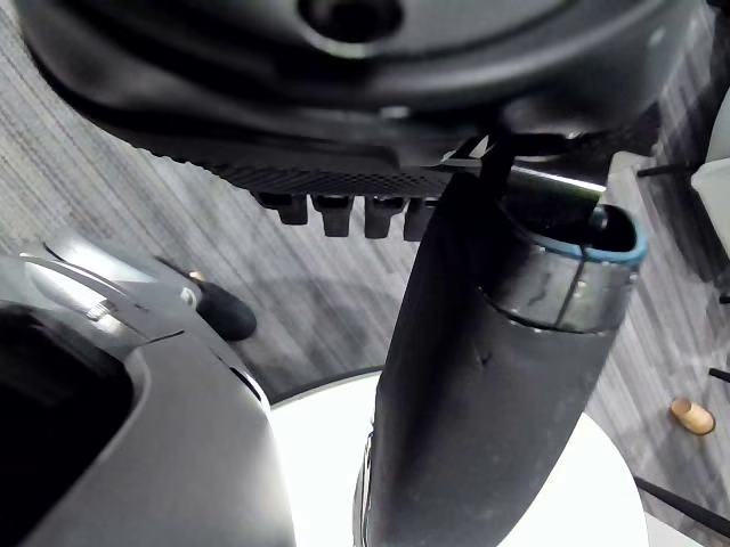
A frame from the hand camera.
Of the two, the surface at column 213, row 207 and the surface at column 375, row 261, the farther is the surface at column 375, row 261.
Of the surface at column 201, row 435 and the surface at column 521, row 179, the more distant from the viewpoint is the surface at column 201, row 435.
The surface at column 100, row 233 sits 50.4 cm from the camera.
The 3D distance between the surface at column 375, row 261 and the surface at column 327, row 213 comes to 53.6 cm.
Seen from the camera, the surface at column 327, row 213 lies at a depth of 13.4 cm.
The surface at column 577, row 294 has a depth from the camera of 3.8 cm.
